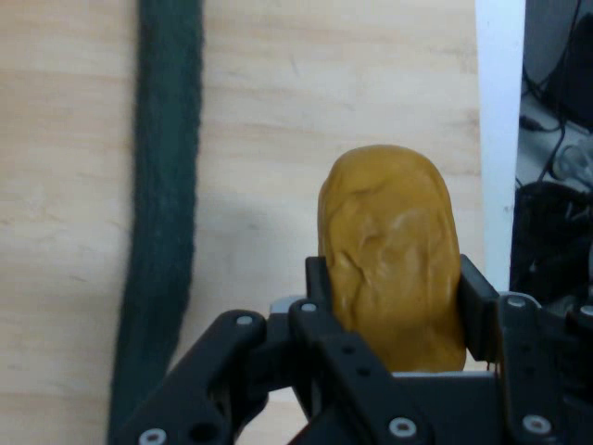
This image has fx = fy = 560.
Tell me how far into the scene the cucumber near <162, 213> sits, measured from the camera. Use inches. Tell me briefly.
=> Approximately 12.1 in.
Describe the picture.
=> A black robot gripper holds a yellow-brown, potato-like object above a light wooden surface, with a long dark green object lying to the left and dark cables at the right edge.
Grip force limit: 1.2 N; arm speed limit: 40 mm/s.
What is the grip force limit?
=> 1.2 N
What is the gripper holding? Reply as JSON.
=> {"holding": "yellow-brown potato-like object"}
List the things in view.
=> Black gripper, yellow-brown lump, long dark green object, wooden surface, cables
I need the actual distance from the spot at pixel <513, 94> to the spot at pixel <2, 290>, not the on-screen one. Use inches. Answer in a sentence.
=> I'd say 13.6 in.
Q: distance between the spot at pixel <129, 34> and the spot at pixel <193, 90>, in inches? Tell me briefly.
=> Close to 2.8 in.
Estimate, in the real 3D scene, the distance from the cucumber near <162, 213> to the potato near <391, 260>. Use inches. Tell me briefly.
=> Around 6.6 in.
